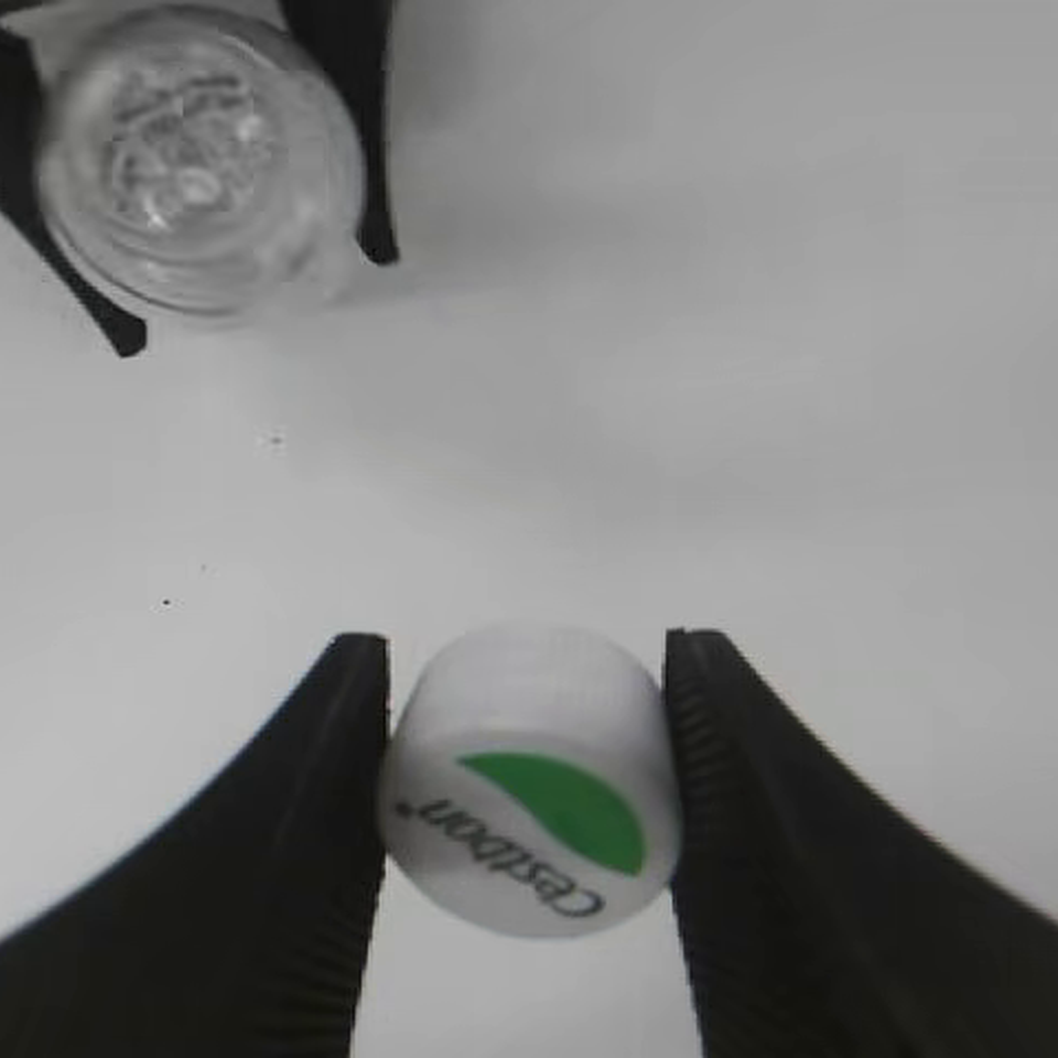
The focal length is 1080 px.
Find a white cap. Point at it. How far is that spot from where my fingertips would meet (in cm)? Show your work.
Where the fingertips would meet: pixel (530, 715), depth ≈ 12.1 cm
White cap: pixel (525, 785), depth ≈ 9.6 cm
Ahead = object depth − fingertip depth = 9.6 − 12.1 = -2.5 cm
Right of the fingertips ≈ 0.0 cm
Down from the fingertips ≈ 0.1 cm
Distance = √(ahead² + right² + down²) = √((-2.5)² + 0.0² + 0.1²) = 2.5 cm
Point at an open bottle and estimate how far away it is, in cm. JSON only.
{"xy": [199, 157], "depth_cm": 19.5}
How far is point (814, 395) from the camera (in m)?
0.335
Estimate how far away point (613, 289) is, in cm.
31.8
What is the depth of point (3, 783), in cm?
30.2
